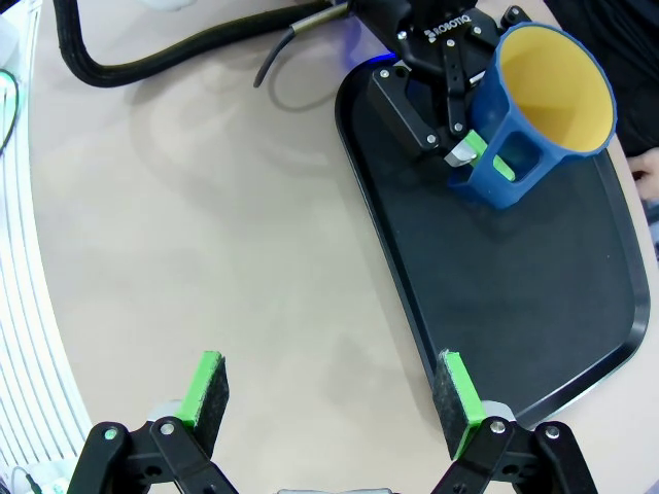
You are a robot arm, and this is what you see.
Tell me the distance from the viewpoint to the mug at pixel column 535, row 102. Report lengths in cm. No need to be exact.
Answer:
21
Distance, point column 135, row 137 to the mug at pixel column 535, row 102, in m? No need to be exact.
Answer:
0.31
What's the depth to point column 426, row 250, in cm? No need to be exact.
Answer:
28
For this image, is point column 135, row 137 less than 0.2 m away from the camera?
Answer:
nope
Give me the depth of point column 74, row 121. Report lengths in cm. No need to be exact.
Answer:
28
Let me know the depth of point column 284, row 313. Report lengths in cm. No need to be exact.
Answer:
27
